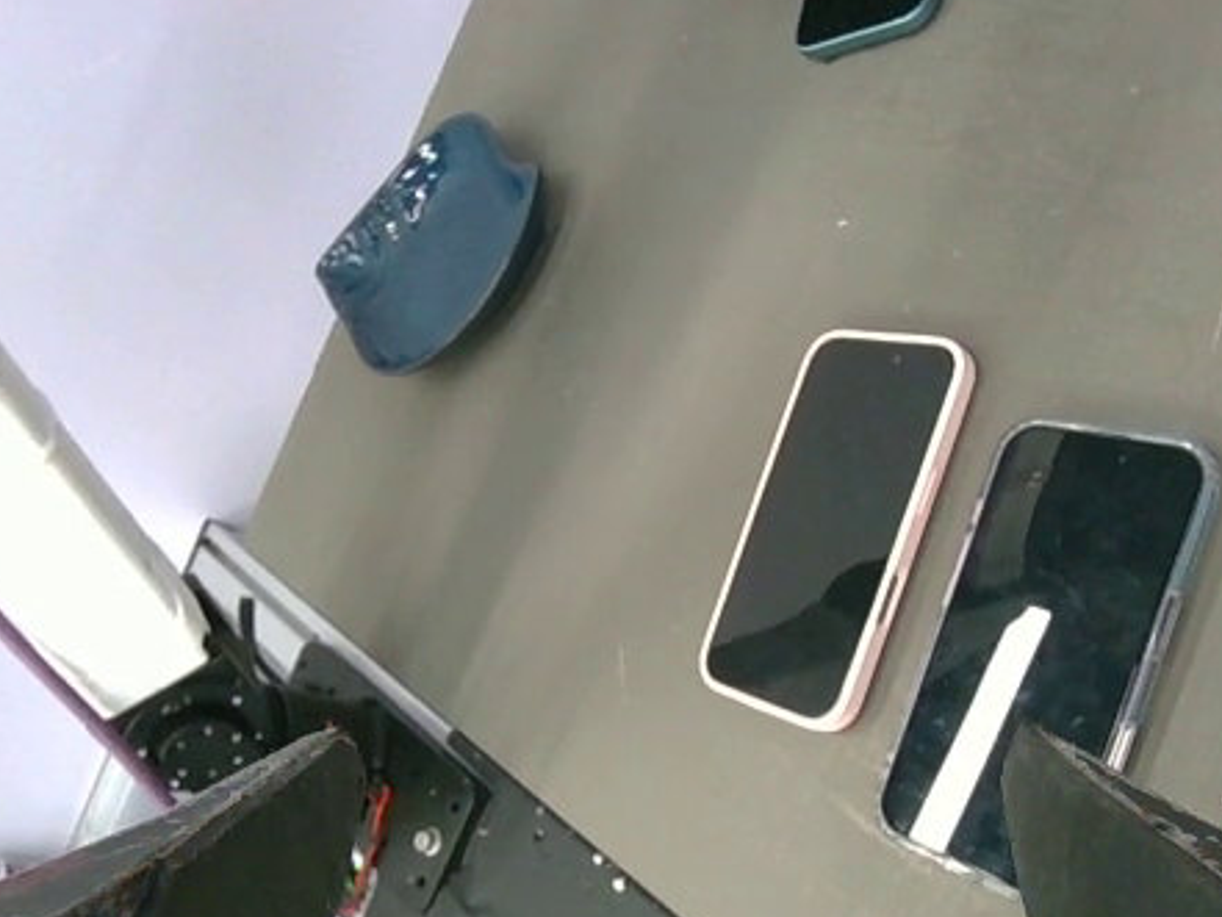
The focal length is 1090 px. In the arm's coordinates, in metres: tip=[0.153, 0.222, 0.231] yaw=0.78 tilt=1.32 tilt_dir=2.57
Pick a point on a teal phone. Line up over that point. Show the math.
Teal phone: at (849, 15)
Going straight down, the gripper lands at: (1183, 892)
Error right in the image ≈ -0.078 m
Error up in the image ≈ 0.378 m
Image right, in the arm's axes = (cos(yaw), sin(yaw)) = (cos(0.78), sin(0.78)) = (0.711, 0.703)
Image up, in the arm's axes = (-sin(yaw), cos(yaw)) = (-0.703, 0.711)
Move = error right · image right + error up · image up = -0.078 · (0.711, 0.703) + 0.378 · (-0.703, 0.711) = (-0.321, 0.214) m
New position = tip + move = (0.153, 0.222) + (-0.321, 0.214) = (-0.168, 0.436) m
Length of the move = √((-0.321)² + 0.214²) = 0.386 m
Lined up before moving (within 0.02 m)? 0.386 ≥ 0.02, so no
